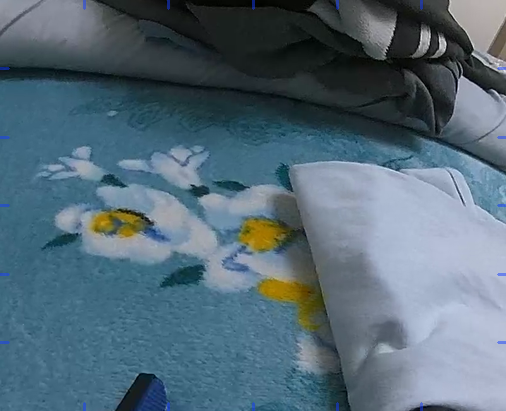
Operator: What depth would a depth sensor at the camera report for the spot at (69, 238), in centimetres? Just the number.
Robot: 14.9
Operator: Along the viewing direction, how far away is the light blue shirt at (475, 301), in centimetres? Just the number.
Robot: 13.8
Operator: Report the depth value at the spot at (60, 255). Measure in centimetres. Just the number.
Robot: 14.1
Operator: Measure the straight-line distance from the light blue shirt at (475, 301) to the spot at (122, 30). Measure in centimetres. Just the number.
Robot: 27.1
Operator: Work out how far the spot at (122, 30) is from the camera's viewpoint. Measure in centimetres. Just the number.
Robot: 24.7
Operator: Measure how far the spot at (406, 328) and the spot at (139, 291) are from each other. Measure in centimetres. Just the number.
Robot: 9.5
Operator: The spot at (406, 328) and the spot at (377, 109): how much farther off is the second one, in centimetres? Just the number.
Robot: 17.7
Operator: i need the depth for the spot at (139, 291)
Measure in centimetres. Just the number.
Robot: 13.8
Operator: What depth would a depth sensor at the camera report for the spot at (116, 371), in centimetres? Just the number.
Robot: 11.0
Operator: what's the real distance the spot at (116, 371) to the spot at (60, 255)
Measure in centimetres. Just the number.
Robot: 5.6
